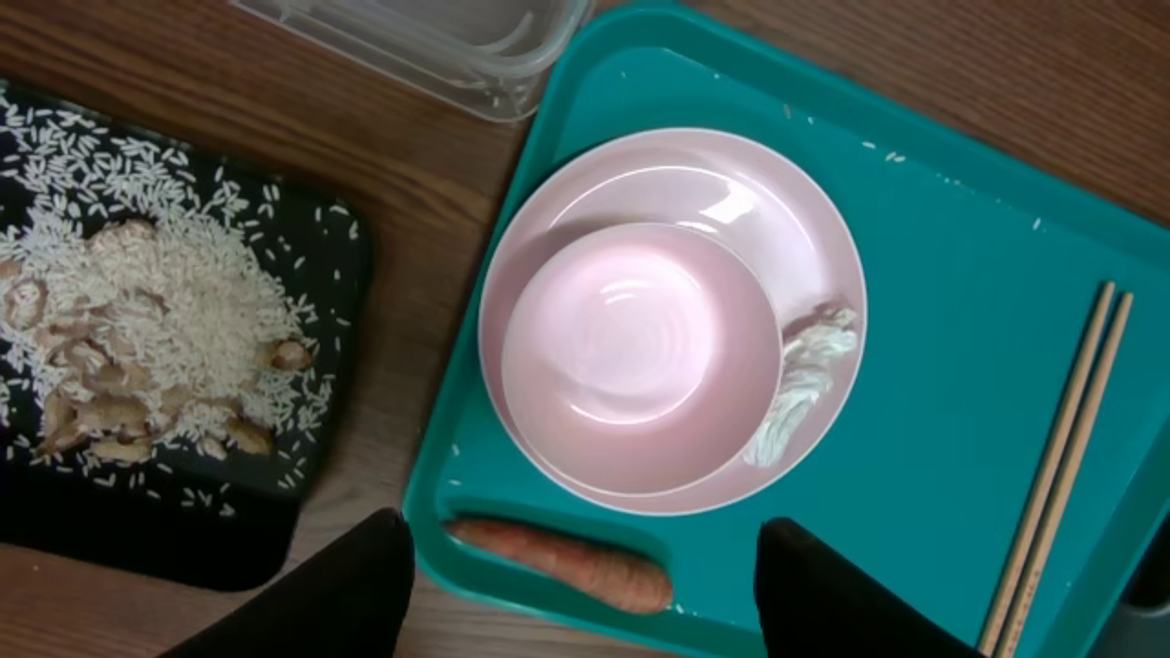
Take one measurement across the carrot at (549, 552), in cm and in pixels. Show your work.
Real span ~ 11.7 cm
Edges: (460, 519), (671, 598)
Span in pixels = sqrt((671 - 460)**2 + (598 - 519)**2) = 225 px
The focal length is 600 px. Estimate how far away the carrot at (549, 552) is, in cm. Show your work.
Distance = focal length * real span / span in pixels = 600 * 11.7 / 225 = 31.2 cm
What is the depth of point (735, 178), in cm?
27.1
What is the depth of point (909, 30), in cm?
28.5
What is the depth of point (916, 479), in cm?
33.3
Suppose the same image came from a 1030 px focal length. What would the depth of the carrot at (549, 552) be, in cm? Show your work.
Distance = focal length * real span / span in pixels = 1030 * 11.7 / 225 = 53.6 cm
